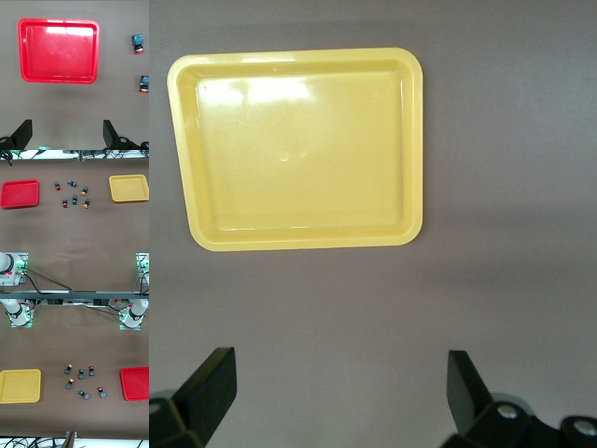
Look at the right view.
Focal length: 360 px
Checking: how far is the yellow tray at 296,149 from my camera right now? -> 20.4 inches
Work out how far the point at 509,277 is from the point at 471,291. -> 2.4 inches
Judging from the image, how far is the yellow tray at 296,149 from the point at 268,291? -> 8.9 inches
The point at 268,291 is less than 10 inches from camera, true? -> No
